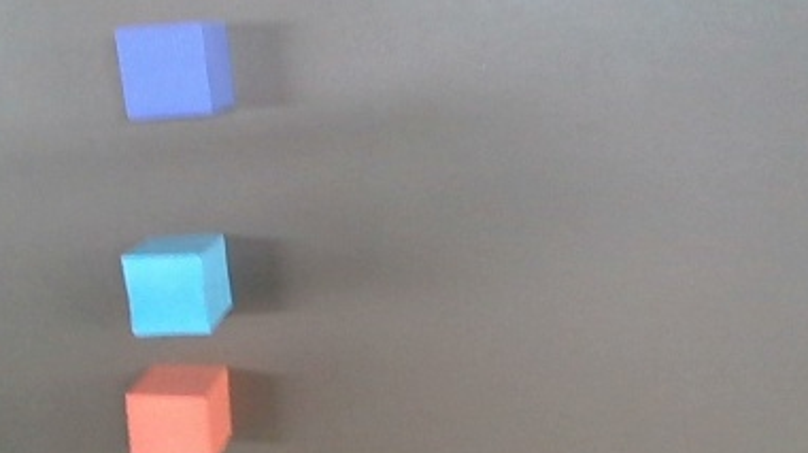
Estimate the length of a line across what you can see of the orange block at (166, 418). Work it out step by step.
Actual size: about 7.9 cm
Endpoints: (128, 418), (230, 418)
Apparent size = 230 - 128 = 102 px
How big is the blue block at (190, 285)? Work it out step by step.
Actual size: about 7.4 cm
Endpoints: (129, 292), (228, 281)
Apparent size = sqrt((228 - 129)^2 + (292 - 281)^2) = 100 px
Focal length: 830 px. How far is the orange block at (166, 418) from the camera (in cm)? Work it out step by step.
Distance = focal length * actual size / apparent size = 830 * 7.9 / 102 = 64.3 cm
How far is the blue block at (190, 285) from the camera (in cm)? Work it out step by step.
Distance = focal length * actual size / apparent size = 830 * 7.4 / 100 = 61.4 cm
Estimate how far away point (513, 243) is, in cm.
62.1
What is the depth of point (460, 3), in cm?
57.7
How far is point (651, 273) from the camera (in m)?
0.618
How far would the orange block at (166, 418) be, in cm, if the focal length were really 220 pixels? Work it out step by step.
Distance = focal length * actual size / apparent size = 220 * 7.9 / 102 = 17.0 cm
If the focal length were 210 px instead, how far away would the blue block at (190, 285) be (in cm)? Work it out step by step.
Distance = focal length * actual size / apparent size = 210 * 7.4 / 100 = 15.5 cm
